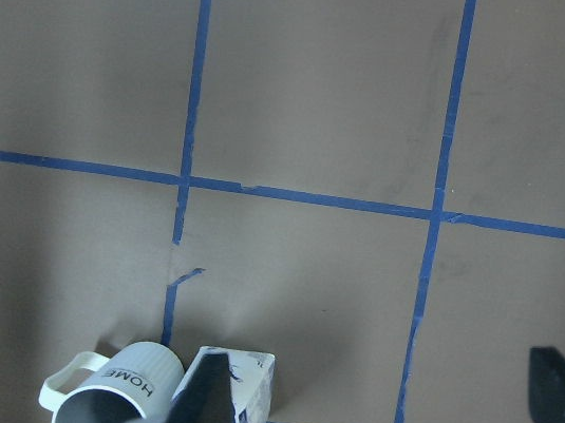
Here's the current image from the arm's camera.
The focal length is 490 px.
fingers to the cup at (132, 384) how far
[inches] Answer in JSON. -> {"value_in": 13.1}
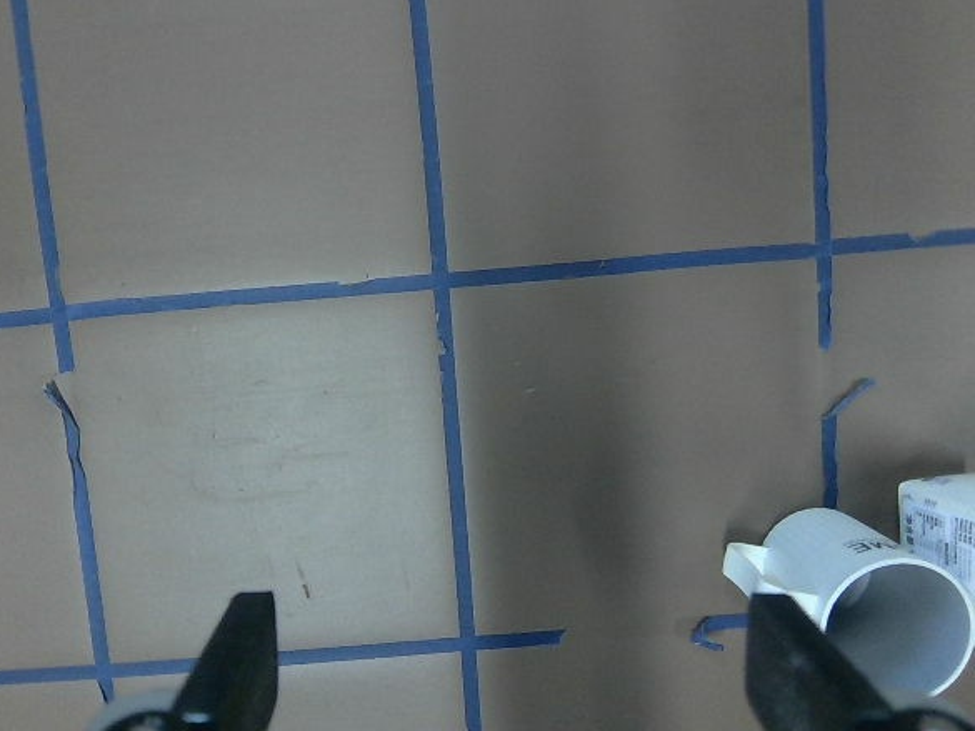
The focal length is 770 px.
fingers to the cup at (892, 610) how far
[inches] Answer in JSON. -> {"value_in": 16.2}
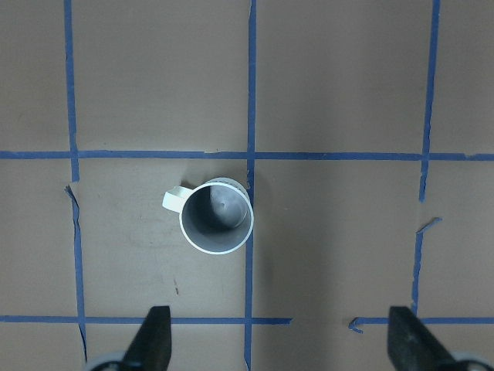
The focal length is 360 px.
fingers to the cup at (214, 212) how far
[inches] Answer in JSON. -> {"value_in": 13.3}
